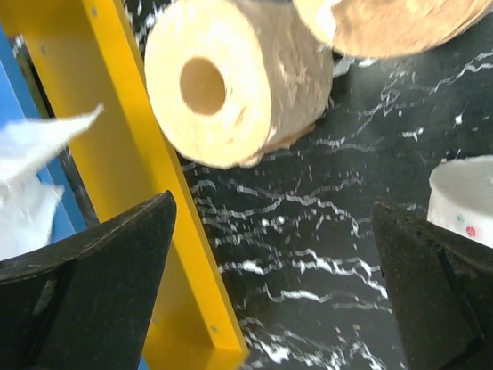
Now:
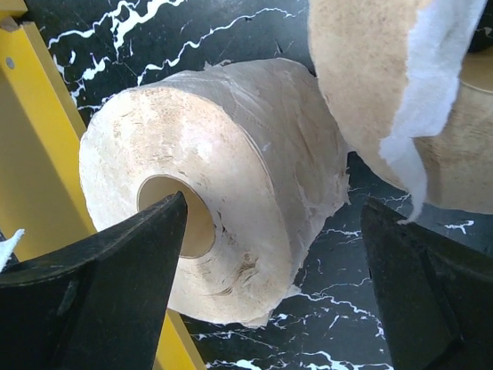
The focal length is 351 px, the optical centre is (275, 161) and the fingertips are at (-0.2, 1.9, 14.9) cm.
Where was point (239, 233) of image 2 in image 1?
[241, 92]
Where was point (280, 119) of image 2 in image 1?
[274, 23]
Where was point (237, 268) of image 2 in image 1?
[238, 119]
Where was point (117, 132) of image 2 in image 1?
[171, 29]
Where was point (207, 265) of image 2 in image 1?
[219, 119]
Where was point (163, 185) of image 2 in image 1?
[197, 64]
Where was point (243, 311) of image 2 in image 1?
[240, 152]
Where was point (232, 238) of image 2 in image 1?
[236, 96]
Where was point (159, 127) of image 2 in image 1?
[198, 22]
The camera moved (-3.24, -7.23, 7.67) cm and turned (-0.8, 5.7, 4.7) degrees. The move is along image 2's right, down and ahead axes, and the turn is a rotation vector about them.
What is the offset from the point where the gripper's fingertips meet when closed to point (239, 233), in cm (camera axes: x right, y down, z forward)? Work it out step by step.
Match in image 1: (241, 92)
Lens distortion: small
Corrected for the turn = (241, 92) rotated by (0.8, -5.7, -4.7) degrees = (199, 90)
Disparity in y = 90 - 233 = -143 px
Pixels from centre = 90 - 161 = -71 px
Depth = (focal length × move down - pixels from centre × move ahead) / disparity = (351 × (-7.23) - (-71) × 7.67) / (-143) = (-2537.73 - (-544.57)) / (-143) = -1993.16 / (-143) = 13.9 cm
Right of the camera = (x - centre x) × depth / focal length = (239 - 275) × 13.9 / 351 = -1.4 cm
Down from the camera = (y - centre y) × depth / focal length = (233 - 161) × 13.9 / 351 = 2.9 cm
From the fingertips = (right, down, depth) - fingertips = (-1.4, 2.9, 13.9) - (-0.2, 1.9, 14.9) = (-1.2, 1.0, -1.0) cm
Between the fingers? yes
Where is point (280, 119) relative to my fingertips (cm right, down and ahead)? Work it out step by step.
Match in image 1: (274, 23)
Lens distortion: small
Corrected for the turn = (274, 23) rotated by (0.8, -5.7, -4.7) degrees = (227, 18)
Disparity in y = 18 - 119 = -101 px
Pixels from centre = 18 - 161 = -143 px
Depth = (focal length × move down - pixels from centre × move ahead) / disparity = (351 × (-7.23) - (-143) × 7.67) / (-101) = (-2537.73 - (-1096.81)) / (-101) = -1440.92 / (-101) = 14.3 cm
Right of the camera = (x - centre x) × depth / focal length = (280 - 275) × 14.3 / 351 = 0.2 cm
Down from the camera = (y - centre y) × depth / focal length = (119 - 161) × 14.3 / 351 = -1.7 cm
From the fingertips = (right, down, depth) - fingertips = (0.2, -1.7, 14.3) - (-0.2, 1.9, 14.9) = (0.4, -3.6, -0.6) cm
Between the fingers? no
